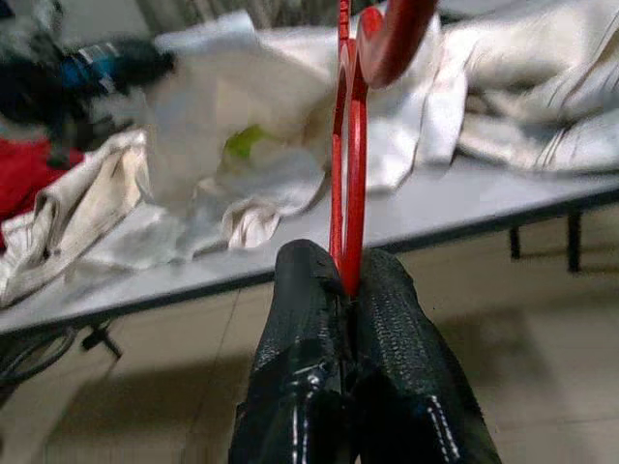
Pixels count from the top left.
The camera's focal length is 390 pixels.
Estimate the distance between the camera and the cream garments at (58,217). I need it in centimeters. No need to be exact.
Answer:
53 cm
By what amount is the red cloth at (34,178) deeper than the spot at (108,265) in centimeters? No need to be exact.
Answer:
18 cm
I want to know how far the spot at (29,262) is from the camera. I need it in centimeters. No need to be exact.
Answer:
48 cm
